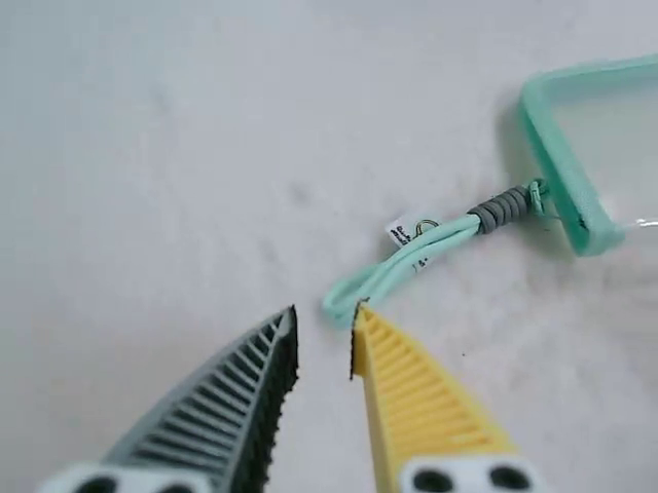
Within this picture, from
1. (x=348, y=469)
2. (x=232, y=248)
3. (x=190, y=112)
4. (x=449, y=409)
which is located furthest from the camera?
(x=190, y=112)

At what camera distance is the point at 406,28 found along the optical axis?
36.0cm

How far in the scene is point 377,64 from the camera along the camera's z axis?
342 mm

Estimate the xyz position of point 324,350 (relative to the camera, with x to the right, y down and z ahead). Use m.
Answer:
(-0.002, 0.052, 0.231)

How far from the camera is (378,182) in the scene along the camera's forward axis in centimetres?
28.7

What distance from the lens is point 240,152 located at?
304mm

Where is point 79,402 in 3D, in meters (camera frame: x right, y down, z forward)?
(-0.121, 0.075, 0.226)

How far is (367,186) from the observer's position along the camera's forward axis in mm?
285

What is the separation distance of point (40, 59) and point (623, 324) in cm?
43.6

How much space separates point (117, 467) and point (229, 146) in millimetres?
255

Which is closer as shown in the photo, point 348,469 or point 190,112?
point 348,469

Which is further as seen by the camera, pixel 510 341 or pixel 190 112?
pixel 190 112

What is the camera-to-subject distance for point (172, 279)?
258 millimetres

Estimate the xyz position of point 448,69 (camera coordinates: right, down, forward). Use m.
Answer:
(0.086, -0.127, 0.334)

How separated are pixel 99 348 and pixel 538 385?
21.5 centimetres

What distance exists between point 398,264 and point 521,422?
0.284 ft

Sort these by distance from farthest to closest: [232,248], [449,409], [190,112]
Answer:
[190,112], [232,248], [449,409]

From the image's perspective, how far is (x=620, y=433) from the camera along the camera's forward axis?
20.1 centimetres

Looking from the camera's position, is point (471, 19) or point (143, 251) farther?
point (471, 19)

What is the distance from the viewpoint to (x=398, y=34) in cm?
35.7

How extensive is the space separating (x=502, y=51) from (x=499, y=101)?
0.171ft

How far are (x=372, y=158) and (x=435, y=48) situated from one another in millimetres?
116

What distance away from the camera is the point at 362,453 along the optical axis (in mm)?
203
